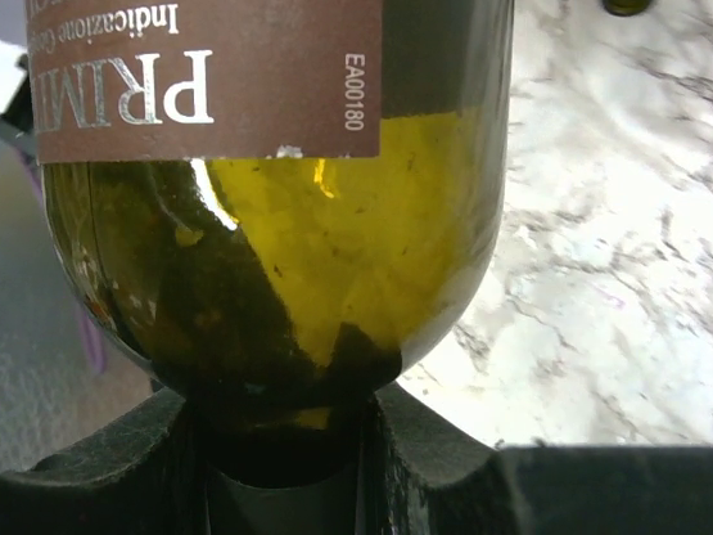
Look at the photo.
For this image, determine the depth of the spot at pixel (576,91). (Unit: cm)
Depth: 37.6 cm.
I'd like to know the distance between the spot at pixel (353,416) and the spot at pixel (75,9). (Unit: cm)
The distance is about 6.9 cm.
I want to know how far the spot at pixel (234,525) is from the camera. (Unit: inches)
That's 3.8 in.
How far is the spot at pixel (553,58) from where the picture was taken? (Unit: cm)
The depth is 38.8 cm.
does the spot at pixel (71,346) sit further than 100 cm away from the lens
No
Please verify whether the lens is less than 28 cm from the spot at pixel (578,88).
No
